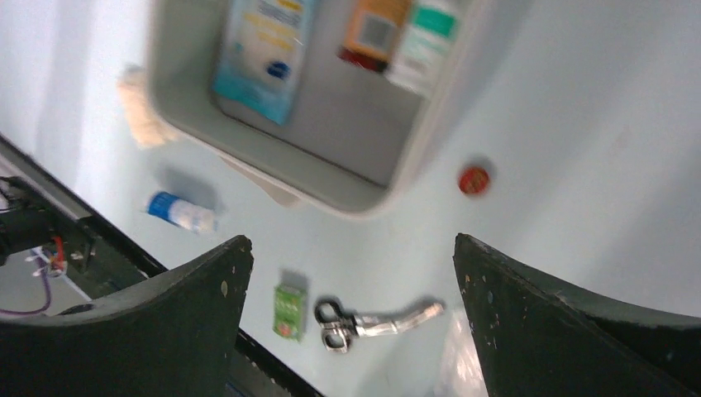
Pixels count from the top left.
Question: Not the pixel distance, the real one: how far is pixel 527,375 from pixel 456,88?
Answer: 25 cm

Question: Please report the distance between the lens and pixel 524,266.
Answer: 11 cm

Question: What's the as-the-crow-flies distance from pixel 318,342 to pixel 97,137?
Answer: 41 cm

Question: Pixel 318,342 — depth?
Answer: 41 cm

